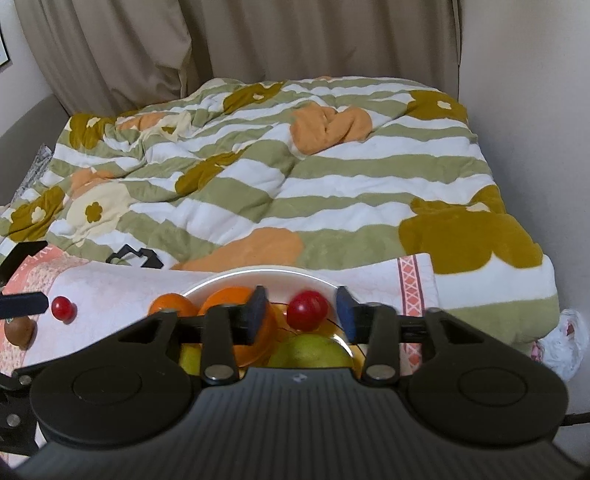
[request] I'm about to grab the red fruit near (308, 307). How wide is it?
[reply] 0.023 m
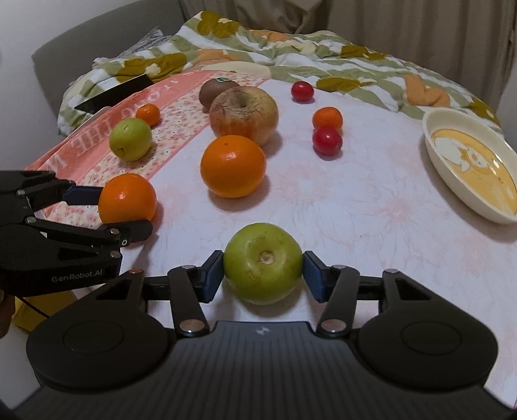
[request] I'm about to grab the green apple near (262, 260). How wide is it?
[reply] 0.044 m
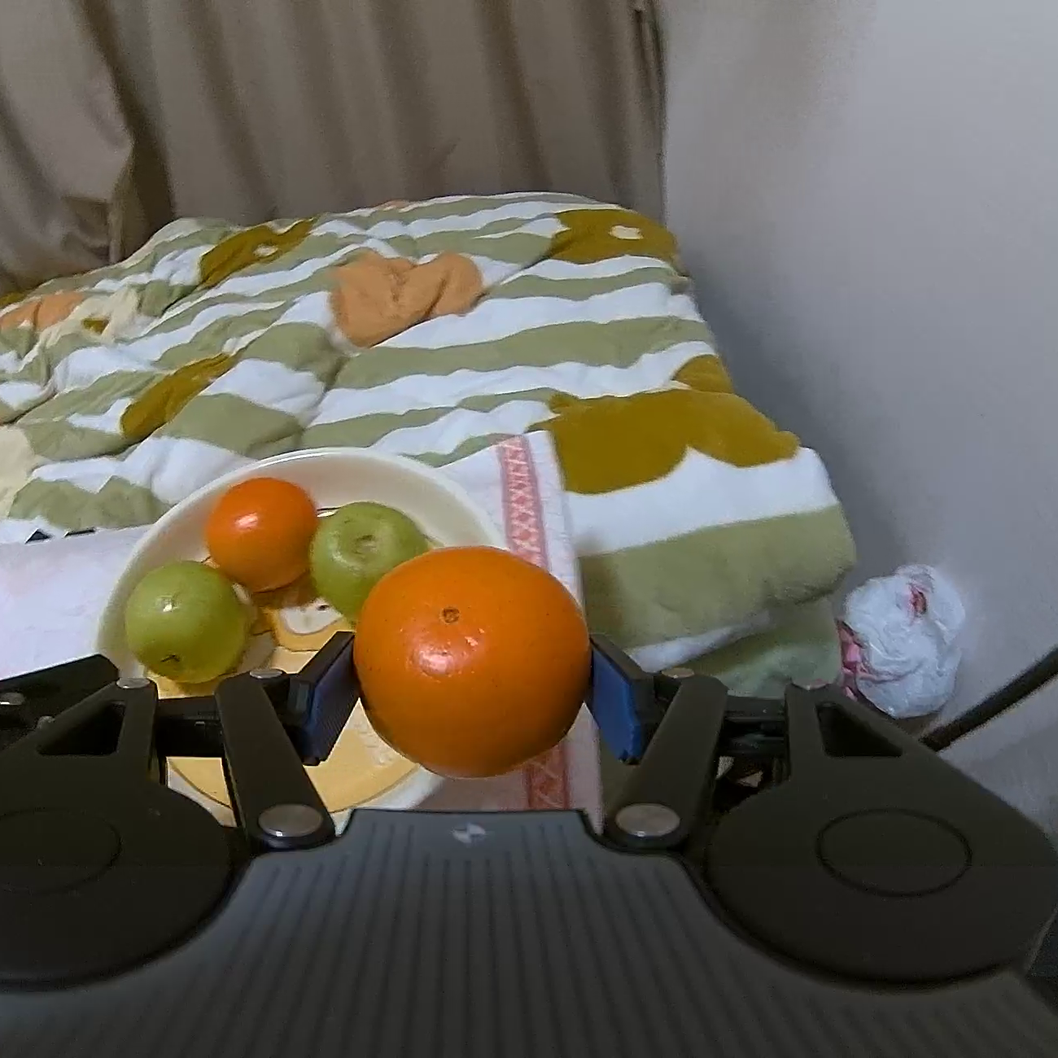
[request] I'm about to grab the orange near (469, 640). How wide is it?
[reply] 0.050 m
